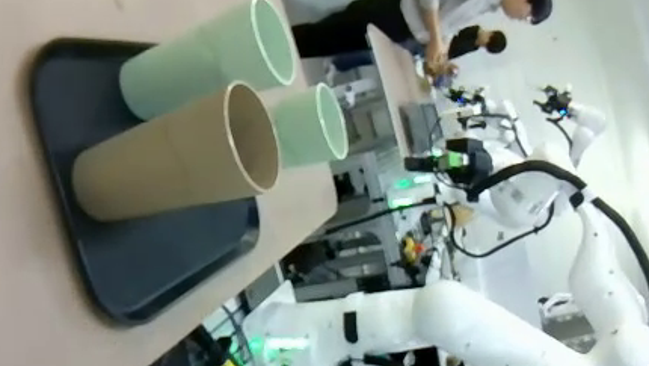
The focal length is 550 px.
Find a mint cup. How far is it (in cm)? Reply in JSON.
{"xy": [245, 46], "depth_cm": 44.8}
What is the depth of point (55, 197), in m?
0.427
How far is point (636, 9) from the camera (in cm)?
304.9
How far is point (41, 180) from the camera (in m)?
0.416
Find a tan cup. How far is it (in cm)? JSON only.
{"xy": [210, 151], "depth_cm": 37.4}
